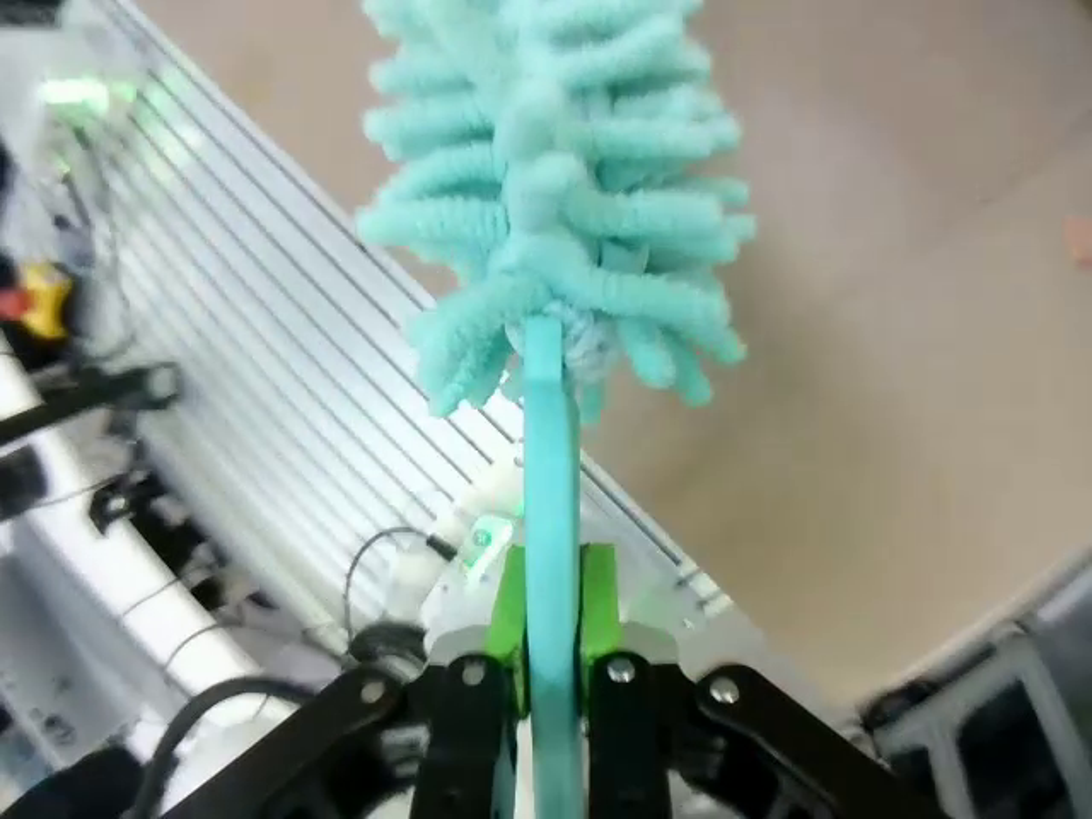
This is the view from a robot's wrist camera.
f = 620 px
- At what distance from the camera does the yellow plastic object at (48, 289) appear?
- 595 mm or so.
